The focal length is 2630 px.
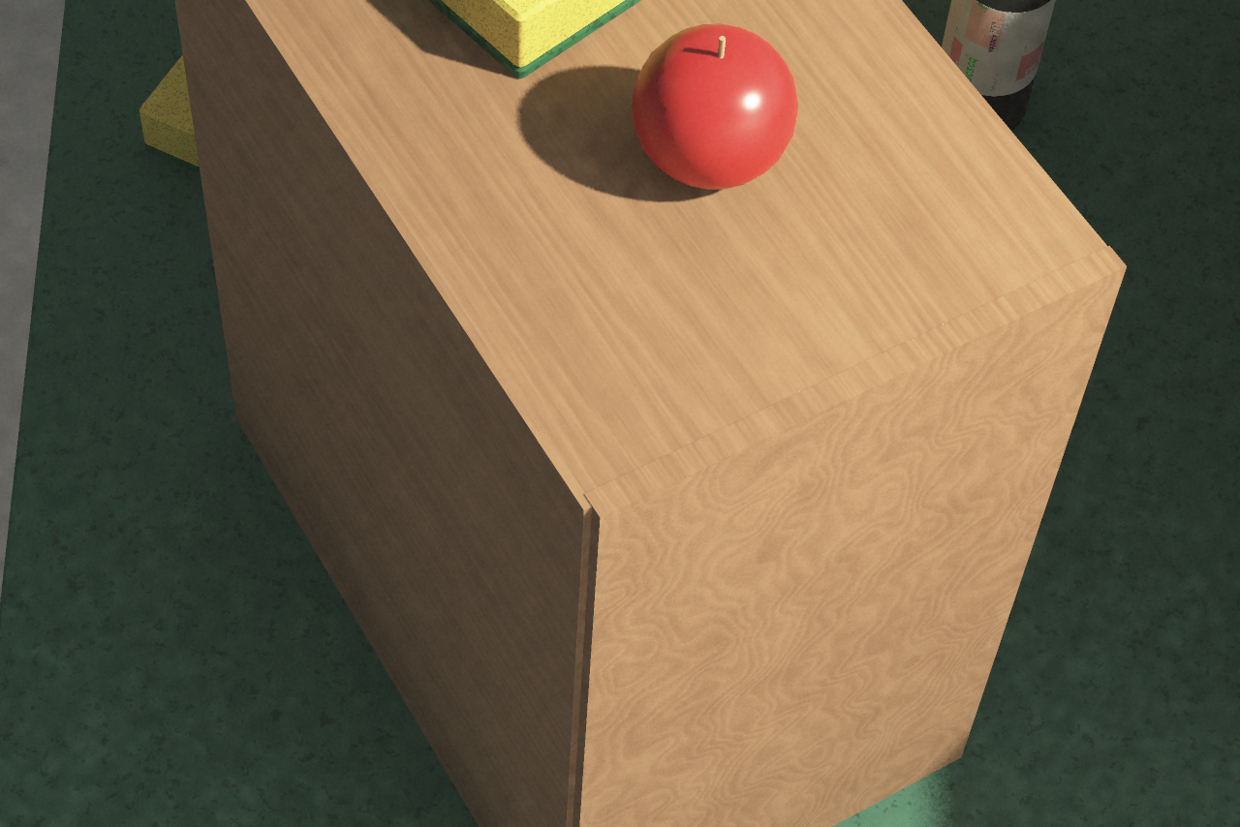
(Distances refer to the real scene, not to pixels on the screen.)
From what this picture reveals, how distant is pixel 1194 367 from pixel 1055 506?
5.28 inches

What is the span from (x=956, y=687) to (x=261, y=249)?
0.404 m

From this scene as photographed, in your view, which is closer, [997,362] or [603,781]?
[997,362]

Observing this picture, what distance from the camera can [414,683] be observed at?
1361 millimetres

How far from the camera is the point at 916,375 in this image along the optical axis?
3.311 ft

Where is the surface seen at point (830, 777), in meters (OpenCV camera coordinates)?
(0.105, 0.181, 1.312)

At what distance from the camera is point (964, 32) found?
1.569 m

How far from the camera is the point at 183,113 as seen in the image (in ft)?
5.146

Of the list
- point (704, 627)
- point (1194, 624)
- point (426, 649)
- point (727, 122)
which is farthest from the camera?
point (1194, 624)

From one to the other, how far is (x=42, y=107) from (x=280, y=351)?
1510mm

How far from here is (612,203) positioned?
1.041 m

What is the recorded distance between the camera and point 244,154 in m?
1.209

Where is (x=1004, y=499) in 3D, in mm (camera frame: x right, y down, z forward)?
(168, 38, 1152)

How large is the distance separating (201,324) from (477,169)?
521 mm

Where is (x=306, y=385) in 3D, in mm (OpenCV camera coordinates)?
(-154, -14, 1295)

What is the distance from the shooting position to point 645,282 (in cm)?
102.1

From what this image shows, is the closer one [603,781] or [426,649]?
[603,781]

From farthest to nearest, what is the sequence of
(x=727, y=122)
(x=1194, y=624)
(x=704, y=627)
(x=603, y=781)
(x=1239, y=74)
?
(x=1239, y=74) > (x=1194, y=624) > (x=603, y=781) > (x=704, y=627) > (x=727, y=122)

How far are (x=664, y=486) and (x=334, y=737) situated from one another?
0.475 meters

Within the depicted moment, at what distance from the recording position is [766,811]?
51.22 inches

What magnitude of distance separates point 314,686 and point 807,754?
0.947 ft

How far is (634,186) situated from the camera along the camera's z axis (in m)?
1.046
